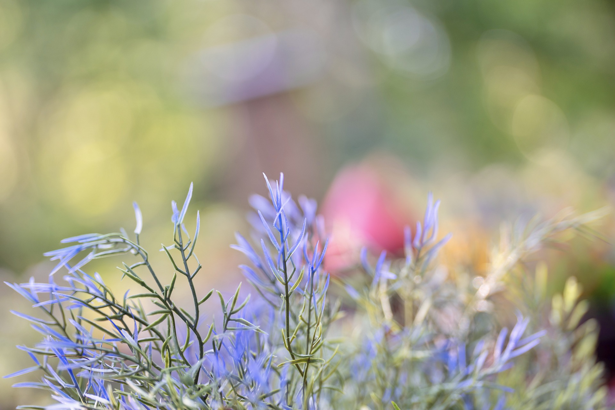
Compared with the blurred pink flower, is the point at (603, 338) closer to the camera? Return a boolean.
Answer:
true
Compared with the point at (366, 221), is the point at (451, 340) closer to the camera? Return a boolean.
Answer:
true
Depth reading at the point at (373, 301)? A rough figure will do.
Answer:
About 22 cm from the camera.
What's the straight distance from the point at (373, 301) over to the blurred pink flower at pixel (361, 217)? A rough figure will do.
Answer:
Close to 16 cm.
